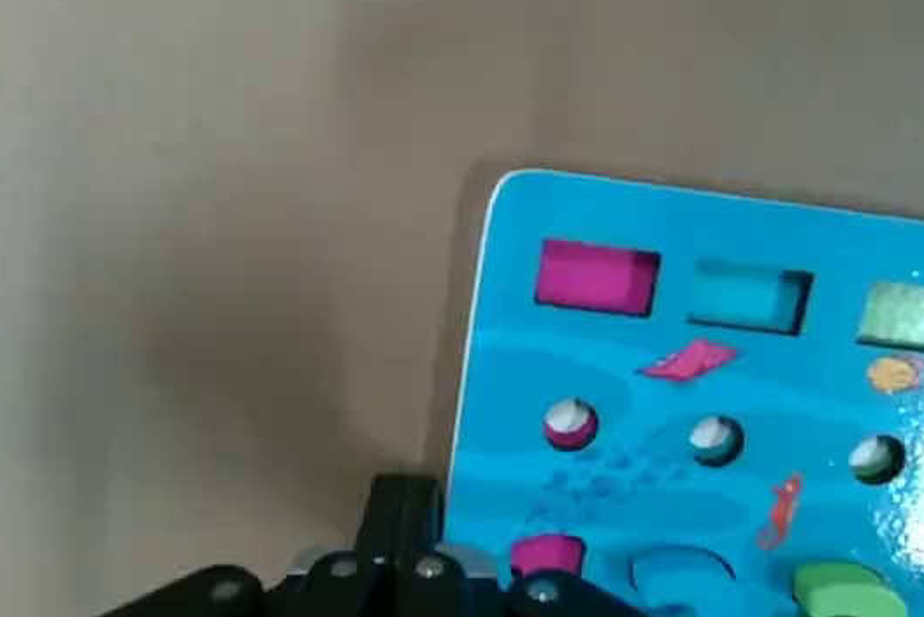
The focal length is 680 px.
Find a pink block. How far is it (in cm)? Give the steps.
Location: (603, 278)
Opposite edges: (540, 270), (653, 286)
Size in the image = √((653 − 540)² + (286 − 270)²) = 114 px
Real size ≈ 2.4 cm
Depth = focal length × real size / size in the image = 680 × 2.4 / 114 = 14.3 cm
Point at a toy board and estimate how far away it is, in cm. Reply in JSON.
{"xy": [731, 401], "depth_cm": 14.6}
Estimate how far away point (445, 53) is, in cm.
13.5
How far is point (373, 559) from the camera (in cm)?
11.4
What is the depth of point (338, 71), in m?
0.136
